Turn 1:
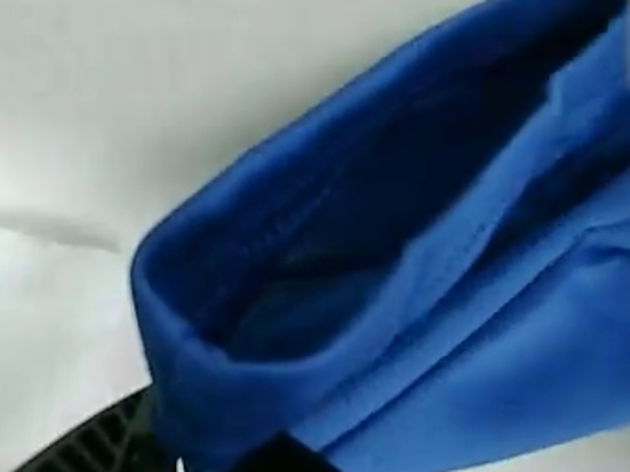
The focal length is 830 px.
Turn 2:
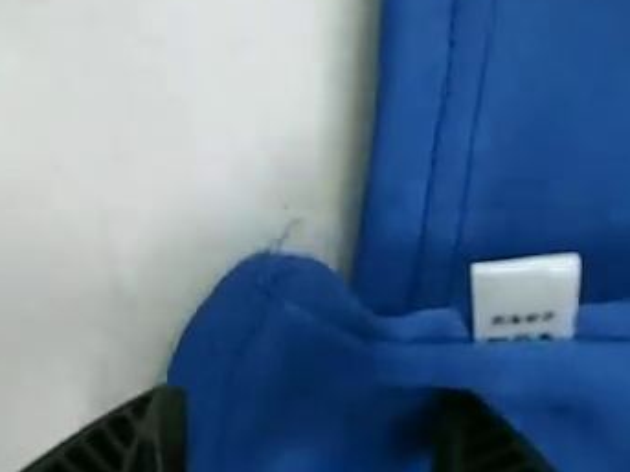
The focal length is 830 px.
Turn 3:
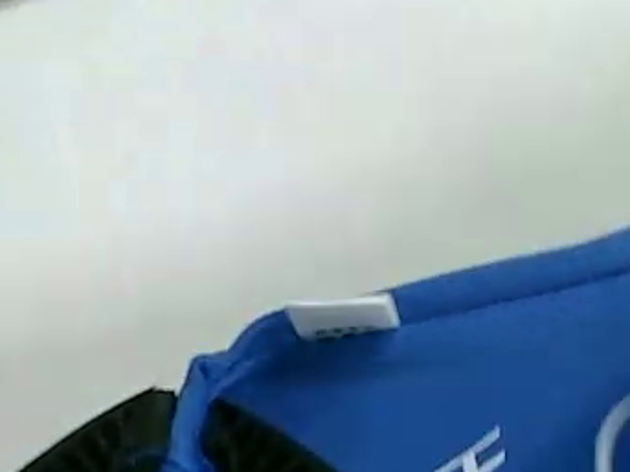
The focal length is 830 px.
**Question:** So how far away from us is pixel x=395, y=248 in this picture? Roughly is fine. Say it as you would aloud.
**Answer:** three hundred two millimetres

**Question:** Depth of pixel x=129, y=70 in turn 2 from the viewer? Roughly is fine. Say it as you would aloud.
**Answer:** one hundred forty-seven millimetres

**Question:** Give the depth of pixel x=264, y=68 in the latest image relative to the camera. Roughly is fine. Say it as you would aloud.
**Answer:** three hundred thirty-nine millimetres

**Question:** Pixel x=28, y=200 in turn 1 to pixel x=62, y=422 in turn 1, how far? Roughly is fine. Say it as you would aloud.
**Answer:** sixty-two millimetres

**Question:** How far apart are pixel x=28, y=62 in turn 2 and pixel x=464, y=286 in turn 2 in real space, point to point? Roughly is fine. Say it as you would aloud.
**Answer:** eighty-seven millimetres

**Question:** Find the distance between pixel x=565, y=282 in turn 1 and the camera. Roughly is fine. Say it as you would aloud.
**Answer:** two hundred eleven millimetres

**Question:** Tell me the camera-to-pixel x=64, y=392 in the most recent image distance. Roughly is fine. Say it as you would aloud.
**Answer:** two hundred ninety-eight millimetres

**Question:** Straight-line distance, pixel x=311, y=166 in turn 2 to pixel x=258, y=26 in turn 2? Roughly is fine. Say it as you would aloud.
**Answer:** twenty-six millimetres

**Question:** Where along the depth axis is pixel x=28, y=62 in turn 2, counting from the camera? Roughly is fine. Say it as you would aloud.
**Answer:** one hundred forty-five millimetres

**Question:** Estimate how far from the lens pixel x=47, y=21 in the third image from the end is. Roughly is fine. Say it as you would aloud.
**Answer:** one hundred ninety-nine millimetres

